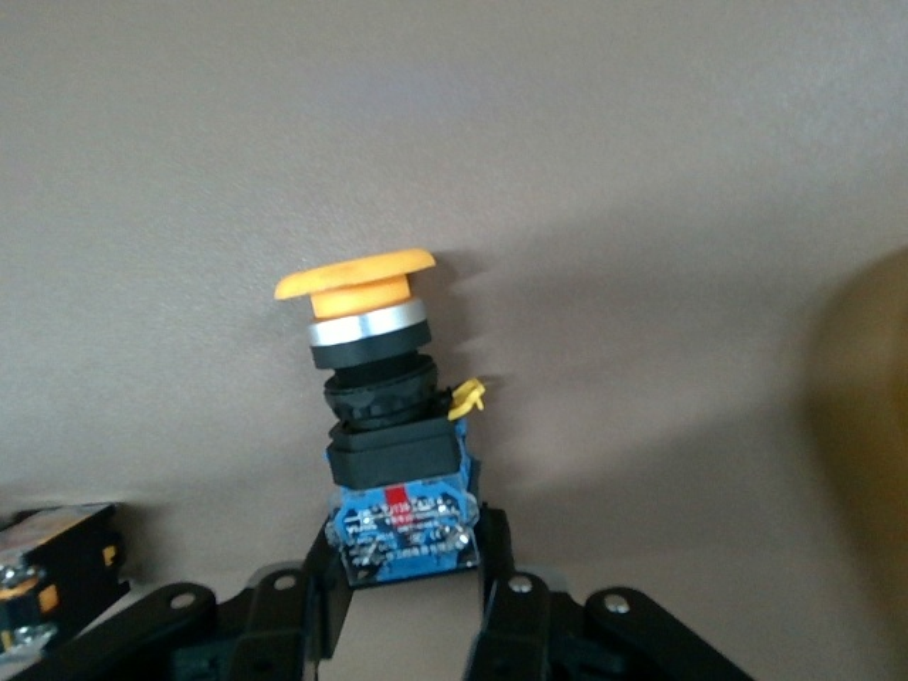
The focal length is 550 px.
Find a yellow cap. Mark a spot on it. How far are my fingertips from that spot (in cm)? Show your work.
Where the fingertips would meet: pixel (421, 542), depth: about 16.4 cm
Yellow cap: pixel (355, 287), depth: about 12.9 cm
Forward = object depth - fingertip depth = 12.9 - 16.4 = -3.5 cm
Right of the fingertips: about -1.3 cm
Down from the fingertips: about -7.3 cm
Straight-line distance = sqrt(forward^2 + right^2 + down^2) = sqrt((-3.5)^2 + (-1.3)^2 + (-7.3)^2) = 8.2 cm
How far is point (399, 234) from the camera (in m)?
0.154
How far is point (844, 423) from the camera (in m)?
0.144
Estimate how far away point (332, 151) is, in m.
0.153
